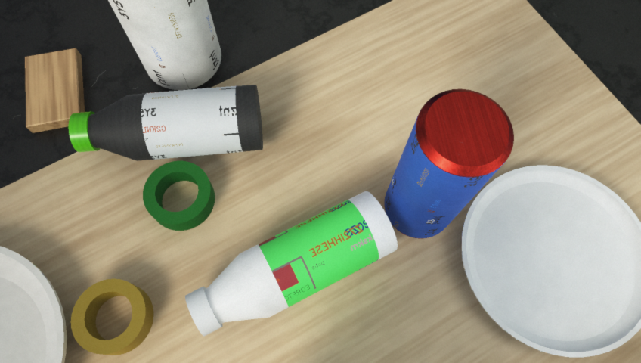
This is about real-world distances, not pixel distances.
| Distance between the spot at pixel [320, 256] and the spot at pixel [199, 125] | 5 in |
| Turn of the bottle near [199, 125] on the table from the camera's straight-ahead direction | 81 degrees |
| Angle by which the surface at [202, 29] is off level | 90 degrees |
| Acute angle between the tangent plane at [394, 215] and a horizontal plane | 90 degrees |
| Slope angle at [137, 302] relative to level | 0 degrees |
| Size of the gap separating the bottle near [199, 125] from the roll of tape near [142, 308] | 4 in |
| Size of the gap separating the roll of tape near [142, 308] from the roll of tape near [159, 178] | 2 in |
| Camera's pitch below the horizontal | 69 degrees |
